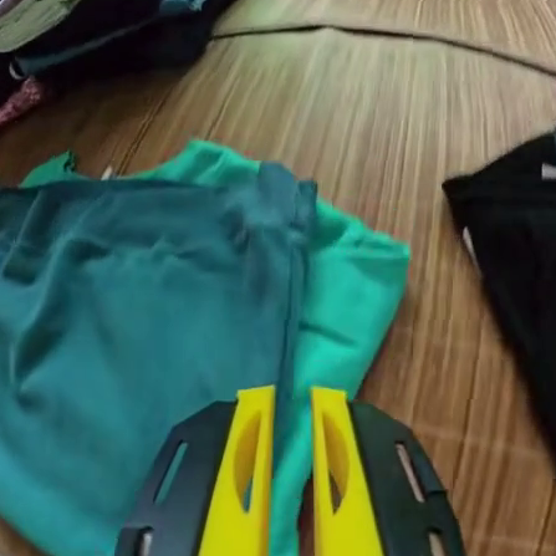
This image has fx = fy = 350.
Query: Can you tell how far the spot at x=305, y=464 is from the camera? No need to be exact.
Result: The camera is 19 cm from the spot at x=305, y=464.
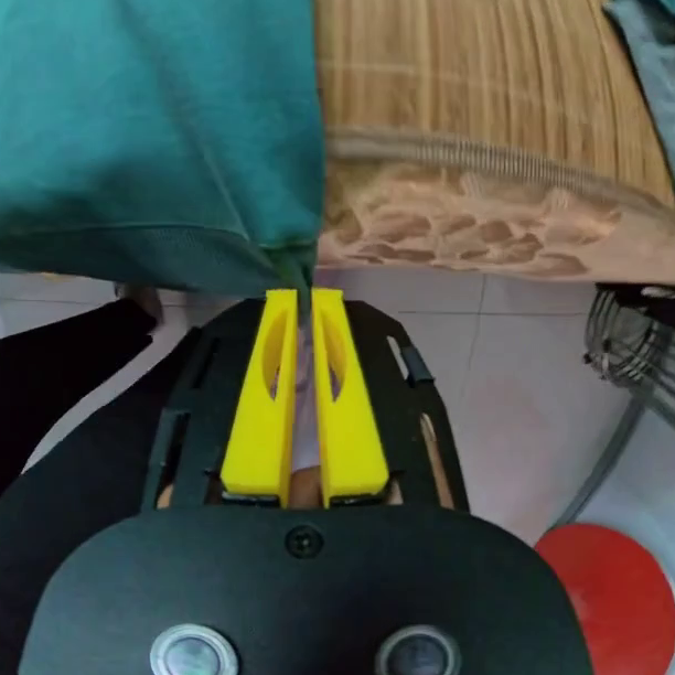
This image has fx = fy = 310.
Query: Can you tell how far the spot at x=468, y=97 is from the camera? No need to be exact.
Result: The camera is 11 cm from the spot at x=468, y=97.
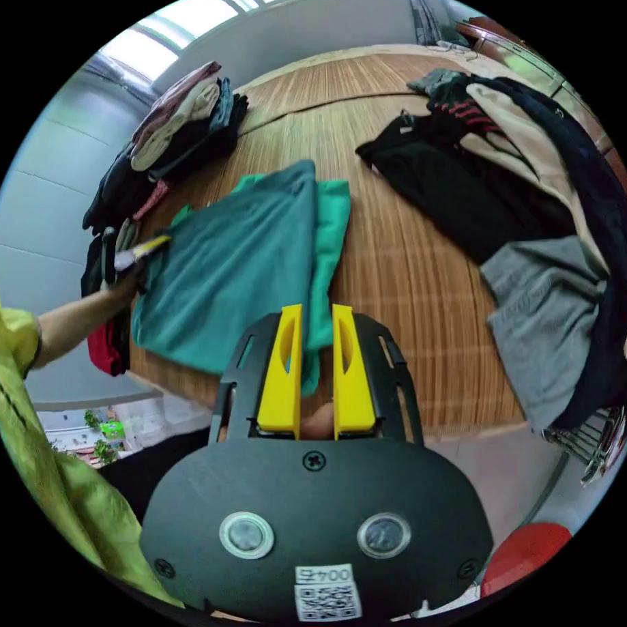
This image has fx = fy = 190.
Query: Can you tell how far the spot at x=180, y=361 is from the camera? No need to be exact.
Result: The camera is 34 cm from the spot at x=180, y=361.
